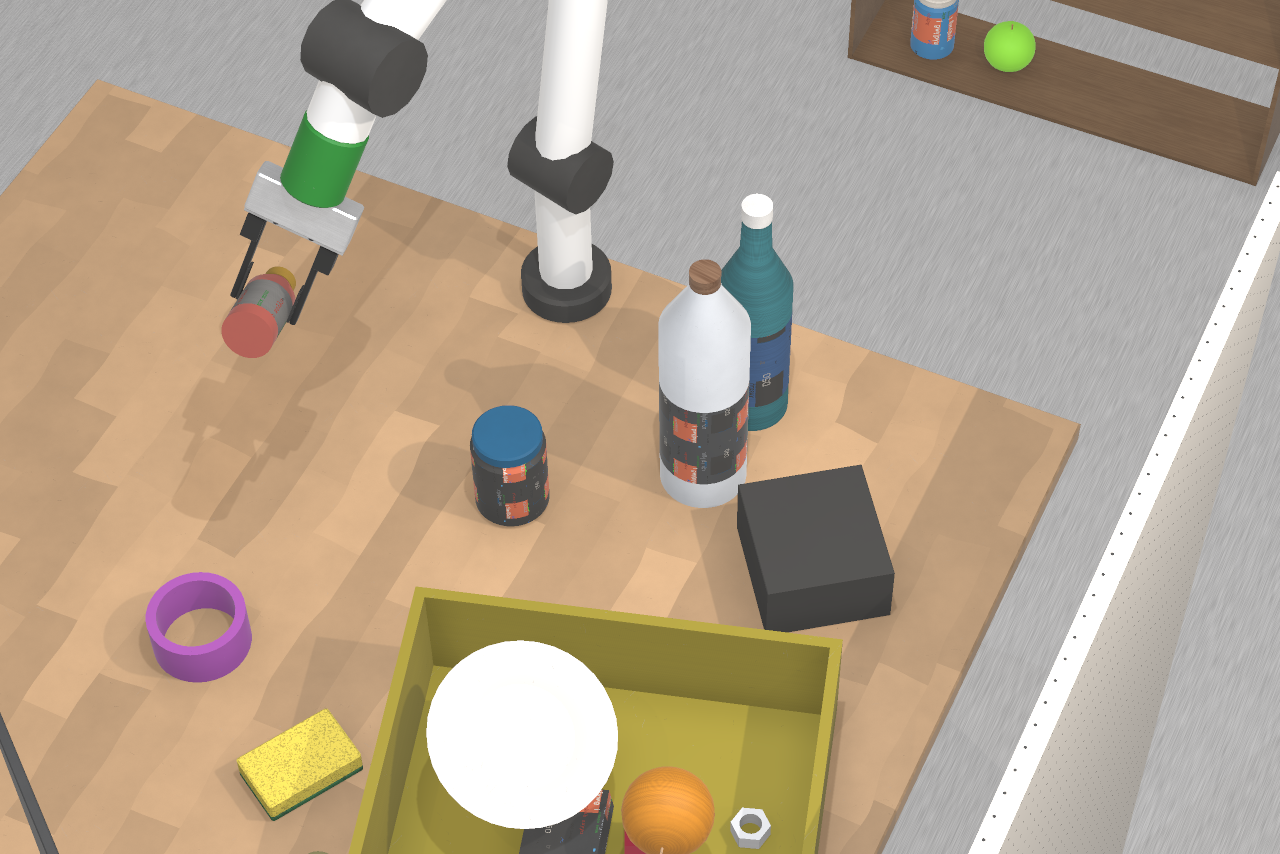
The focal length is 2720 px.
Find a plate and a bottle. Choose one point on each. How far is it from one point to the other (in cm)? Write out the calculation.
Plate: at (522, 734), depth ≈ 246.3 cm
Bottle: at (703, 391), depth ≈ 258.8 cm
Difference across the image ≈ 35.4 cm
Depth difference = 258.8 - 246.3 = 12.5 cm
Straight-line distance = sqrt(difference across the image^2 + depth difference^2) = sqrt(35.4^2 + 12.5^2) = 37.5 cm
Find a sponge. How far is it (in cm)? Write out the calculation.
Pixel: (299, 764)
Edges: (252, 791), (347, 736)
Apparent size = sqrt((347 - 252)^2 + (791 - 736)^2) = 110 px
Real size ≈ 10.2 cm
Distance from the camera = focal length * real size / apparent size = 2720 * 10.2 / 110 = 252.2 cm
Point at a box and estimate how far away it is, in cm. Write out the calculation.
Pixel: (814, 549)
Edges: (803, 474), (828, 625)
Apparent size = sqrt((828 - 803)^2 + (625 - 474)^2) = 153 px
Real size ≈ 15.0 cm
Distance from the camera = focal length * real size / apparent size = 2720 * 15.0 / 153 = 266.7 cm
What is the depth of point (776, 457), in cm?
277.5
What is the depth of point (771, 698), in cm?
257.4
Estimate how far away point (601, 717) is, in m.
2.47
